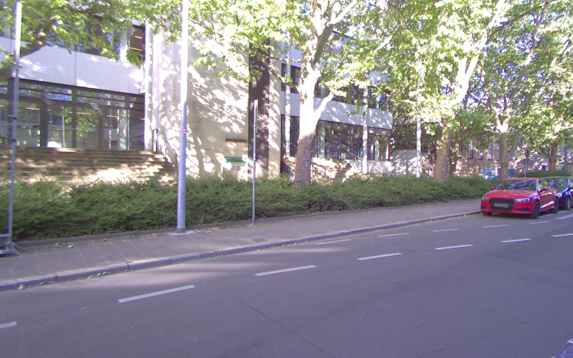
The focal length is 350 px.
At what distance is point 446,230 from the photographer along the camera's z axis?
9.06 metres

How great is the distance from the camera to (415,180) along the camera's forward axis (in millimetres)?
16230

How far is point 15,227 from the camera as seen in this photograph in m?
6.57

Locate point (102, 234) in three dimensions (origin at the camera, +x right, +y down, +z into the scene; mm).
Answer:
(-3775, 1092, 7325)

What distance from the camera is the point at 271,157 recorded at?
1959 cm

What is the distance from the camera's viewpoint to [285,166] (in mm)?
21058

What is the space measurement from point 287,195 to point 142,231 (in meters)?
4.40

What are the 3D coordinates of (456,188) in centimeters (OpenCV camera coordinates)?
(825, 45, 1645)

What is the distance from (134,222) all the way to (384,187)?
9827 mm

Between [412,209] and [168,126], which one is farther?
[168,126]

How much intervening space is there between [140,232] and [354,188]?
321 inches

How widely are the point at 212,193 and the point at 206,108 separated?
28.1ft

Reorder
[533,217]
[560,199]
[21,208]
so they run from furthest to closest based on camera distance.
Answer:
[560,199] > [533,217] > [21,208]

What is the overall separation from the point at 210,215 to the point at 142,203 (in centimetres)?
162

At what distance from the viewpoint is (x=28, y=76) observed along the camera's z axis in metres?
16.9

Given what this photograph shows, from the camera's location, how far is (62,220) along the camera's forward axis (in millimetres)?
7050

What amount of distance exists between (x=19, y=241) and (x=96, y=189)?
2014 mm

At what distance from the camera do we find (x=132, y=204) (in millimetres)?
8134

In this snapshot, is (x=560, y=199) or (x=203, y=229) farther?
(x=560, y=199)

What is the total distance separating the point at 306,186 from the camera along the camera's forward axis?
11.3 meters

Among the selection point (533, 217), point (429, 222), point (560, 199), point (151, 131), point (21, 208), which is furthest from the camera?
point (151, 131)

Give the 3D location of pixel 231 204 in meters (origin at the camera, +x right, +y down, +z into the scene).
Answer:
(-1.48, 0.64, 9.42)

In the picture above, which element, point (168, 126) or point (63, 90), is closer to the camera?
point (168, 126)
